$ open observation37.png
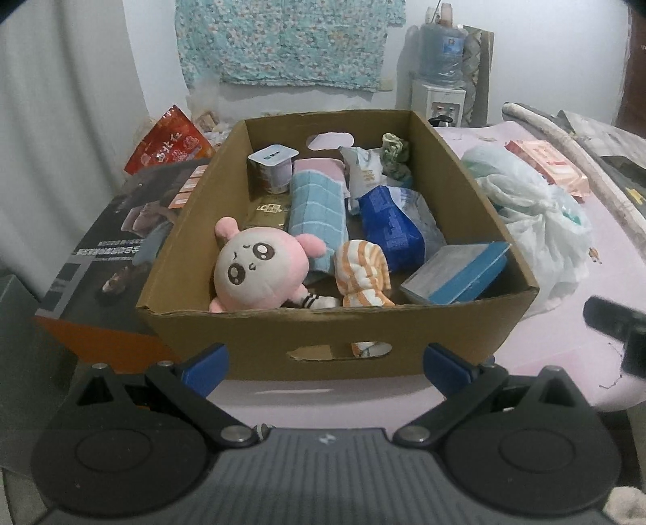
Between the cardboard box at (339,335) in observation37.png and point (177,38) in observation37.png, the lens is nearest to the cardboard box at (339,335) in observation37.png.
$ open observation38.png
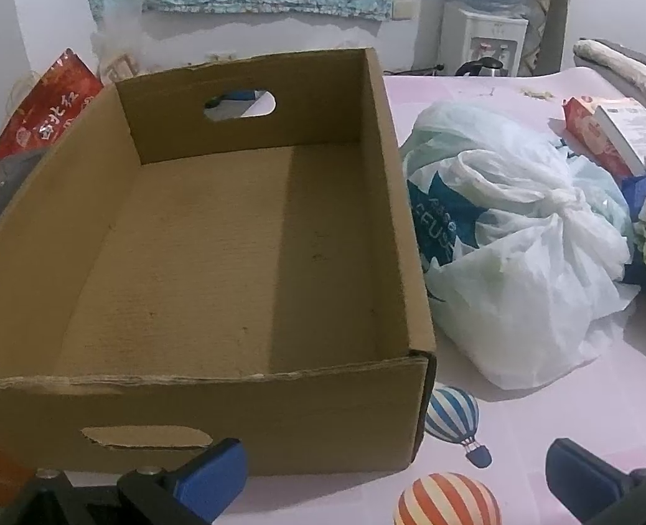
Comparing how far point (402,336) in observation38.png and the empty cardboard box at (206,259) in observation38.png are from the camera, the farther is the empty cardboard box at (206,259) in observation38.png.
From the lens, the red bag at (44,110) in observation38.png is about 119cm away.
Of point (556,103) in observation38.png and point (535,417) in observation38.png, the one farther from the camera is point (556,103) in observation38.png.
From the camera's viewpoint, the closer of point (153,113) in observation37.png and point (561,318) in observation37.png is point (561,318) in observation37.png.
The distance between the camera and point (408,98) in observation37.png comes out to 166cm.
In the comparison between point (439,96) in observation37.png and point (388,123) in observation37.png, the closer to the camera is point (388,123) in observation37.png.
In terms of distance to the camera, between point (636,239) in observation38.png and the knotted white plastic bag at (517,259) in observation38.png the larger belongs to point (636,239) in observation38.png.
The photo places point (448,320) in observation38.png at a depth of 29cm.
